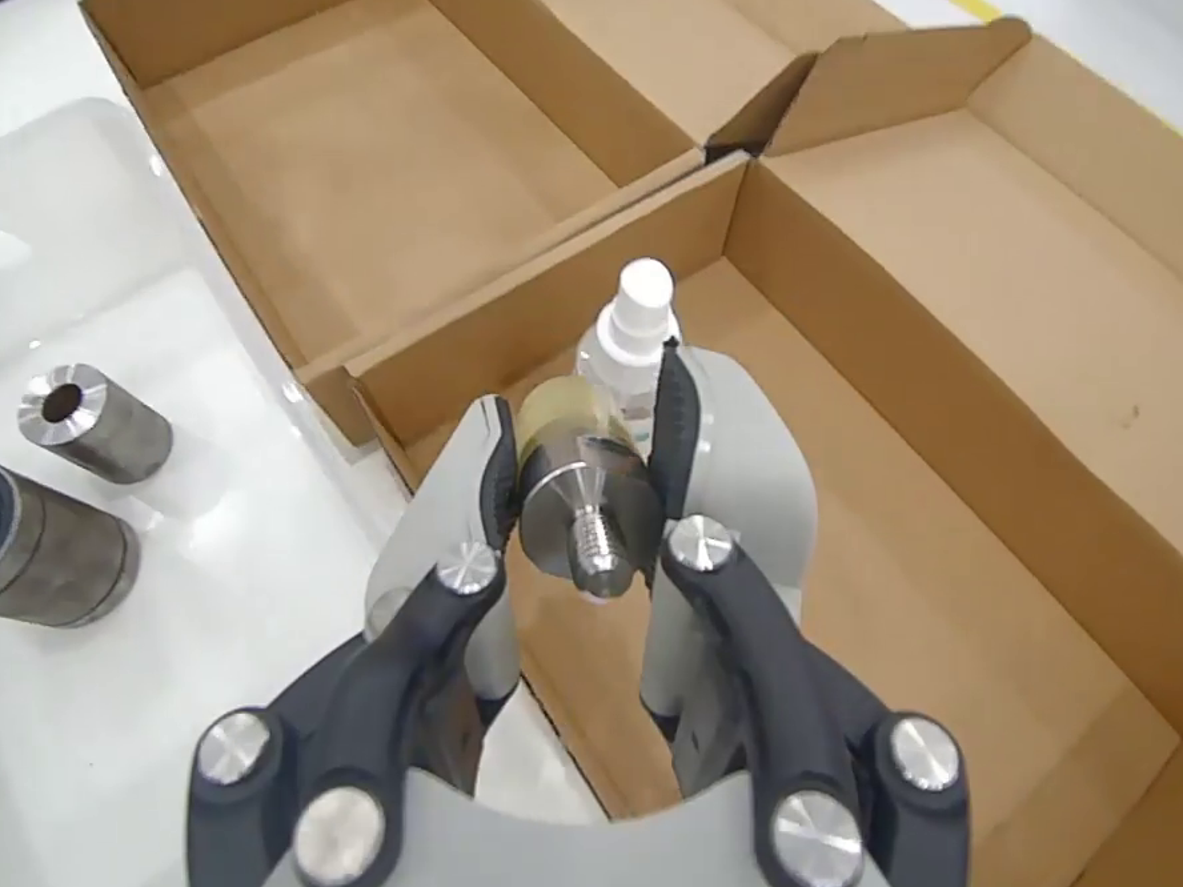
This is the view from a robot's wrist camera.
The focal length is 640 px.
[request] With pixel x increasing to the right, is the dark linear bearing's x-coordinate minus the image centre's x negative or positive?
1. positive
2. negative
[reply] 2
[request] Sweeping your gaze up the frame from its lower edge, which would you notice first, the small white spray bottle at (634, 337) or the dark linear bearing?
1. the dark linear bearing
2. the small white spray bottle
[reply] 1
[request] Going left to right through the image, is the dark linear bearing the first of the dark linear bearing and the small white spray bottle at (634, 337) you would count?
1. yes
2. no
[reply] 1
